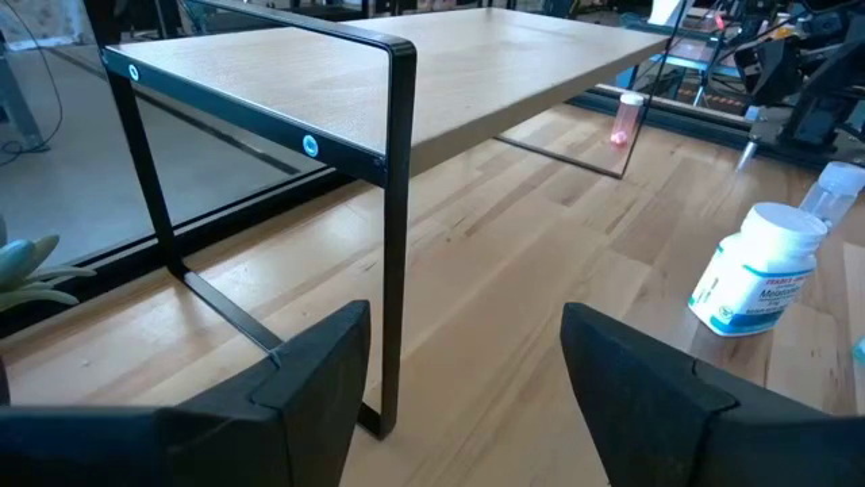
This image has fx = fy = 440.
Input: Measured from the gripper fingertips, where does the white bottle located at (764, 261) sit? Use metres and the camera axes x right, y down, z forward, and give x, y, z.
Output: (0.184, -0.011, 0.147)
